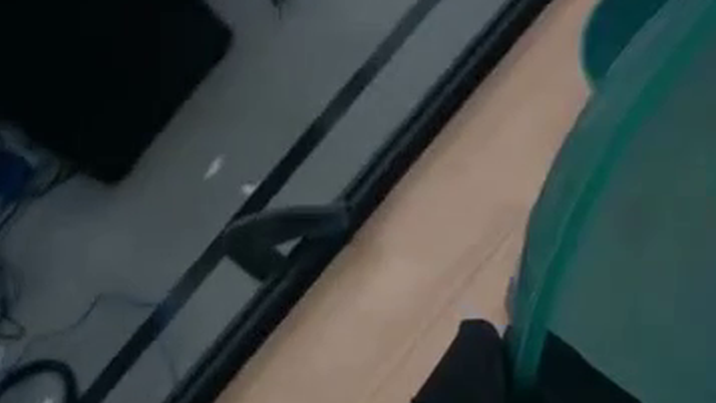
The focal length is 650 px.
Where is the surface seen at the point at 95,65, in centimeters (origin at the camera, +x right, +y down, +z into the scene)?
(-69.4, -36.3, 188.6)

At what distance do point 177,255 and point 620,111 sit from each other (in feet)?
5.727

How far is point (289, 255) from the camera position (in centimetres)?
47.9

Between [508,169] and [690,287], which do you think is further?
[508,169]

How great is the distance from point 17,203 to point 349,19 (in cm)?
124.3

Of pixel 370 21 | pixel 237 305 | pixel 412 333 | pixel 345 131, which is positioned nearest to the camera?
pixel 412 333

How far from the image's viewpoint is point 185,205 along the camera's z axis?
1842mm

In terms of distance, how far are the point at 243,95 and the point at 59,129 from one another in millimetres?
491

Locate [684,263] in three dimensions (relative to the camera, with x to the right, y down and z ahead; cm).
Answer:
(6.2, 1.2, 11.6)

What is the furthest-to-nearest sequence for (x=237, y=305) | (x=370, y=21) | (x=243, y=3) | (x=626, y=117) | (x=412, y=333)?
(x=243, y=3)
(x=370, y=21)
(x=237, y=305)
(x=412, y=333)
(x=626, y=117)

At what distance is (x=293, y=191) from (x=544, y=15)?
3.935ft

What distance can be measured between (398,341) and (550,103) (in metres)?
0.200

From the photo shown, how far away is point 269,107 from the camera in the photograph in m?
1.886

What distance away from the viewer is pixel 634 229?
111mm

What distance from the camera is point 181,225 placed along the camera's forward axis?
181.0 cm

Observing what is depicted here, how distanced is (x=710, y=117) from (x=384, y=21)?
1.797 metres

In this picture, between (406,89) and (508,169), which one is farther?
(406,89)

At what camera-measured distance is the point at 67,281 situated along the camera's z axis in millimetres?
1917

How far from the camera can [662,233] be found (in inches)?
4.44

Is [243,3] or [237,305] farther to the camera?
[243,3]

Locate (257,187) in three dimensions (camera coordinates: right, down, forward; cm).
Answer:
(-25.0, -3.4, 173.7)

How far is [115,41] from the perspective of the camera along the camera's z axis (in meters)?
1.896

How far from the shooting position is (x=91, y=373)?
167.2 centimetres
